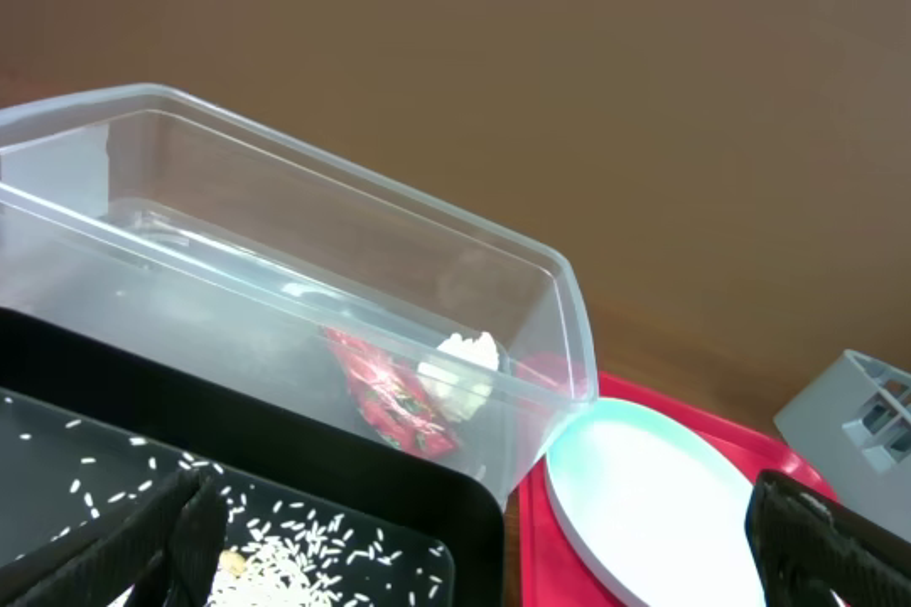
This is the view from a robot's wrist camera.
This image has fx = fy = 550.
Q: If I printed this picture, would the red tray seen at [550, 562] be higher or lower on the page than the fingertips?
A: lower
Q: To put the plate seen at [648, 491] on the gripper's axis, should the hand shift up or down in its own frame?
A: down
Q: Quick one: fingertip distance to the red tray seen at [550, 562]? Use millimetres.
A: approximately 240 millimetres
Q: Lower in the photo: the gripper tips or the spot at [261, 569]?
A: the spot at [261, 569]
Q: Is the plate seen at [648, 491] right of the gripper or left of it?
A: right
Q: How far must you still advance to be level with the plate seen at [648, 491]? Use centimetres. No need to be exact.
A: approximately 21 centimetres
